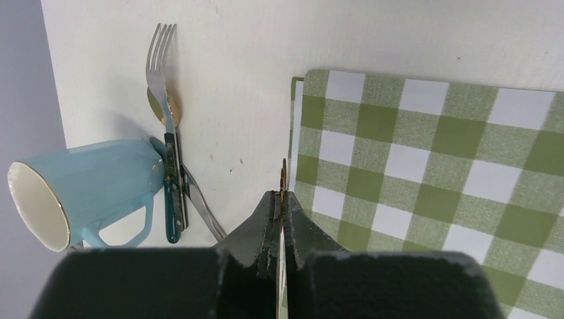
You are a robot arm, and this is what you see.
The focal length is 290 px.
What's nearer the fingertips, the cloth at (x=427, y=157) or the blue mug? Answer in a sentence.
The answer is the cloth.
Please find the distance between the fork and the gripper's fingertips. Tell me briefly.
About 21.9 cm.
